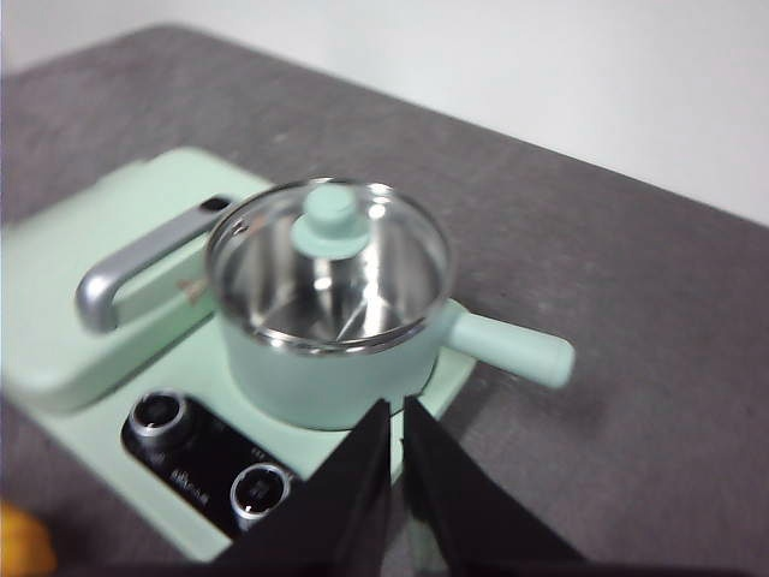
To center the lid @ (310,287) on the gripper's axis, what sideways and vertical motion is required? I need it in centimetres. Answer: You'd move 6.0 cm to the left and 6.9 cm down.
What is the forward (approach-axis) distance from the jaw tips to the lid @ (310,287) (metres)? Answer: It's 0.259 m.
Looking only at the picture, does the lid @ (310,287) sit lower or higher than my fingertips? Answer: The lid @ (310,287) is higher in the picture.
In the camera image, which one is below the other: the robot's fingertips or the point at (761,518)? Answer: In the camera image, the point at (761,518) is below the robot's fingertips.
